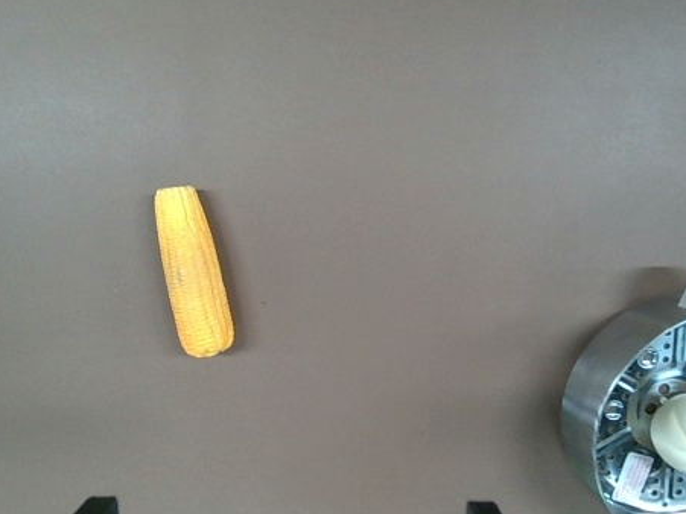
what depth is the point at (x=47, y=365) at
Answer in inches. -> 22.0 inches
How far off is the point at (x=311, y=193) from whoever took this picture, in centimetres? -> 54.8 centimetres
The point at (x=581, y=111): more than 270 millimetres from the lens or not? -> Yes
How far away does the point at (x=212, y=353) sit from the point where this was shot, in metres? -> 0.524 metres
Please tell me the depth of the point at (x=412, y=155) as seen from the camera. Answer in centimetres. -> 54.7 centimetres
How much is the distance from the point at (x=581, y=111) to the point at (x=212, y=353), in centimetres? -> 40.1 centimetres
